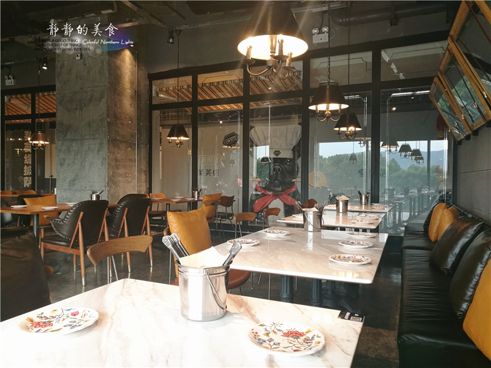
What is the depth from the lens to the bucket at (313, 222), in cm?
243.0
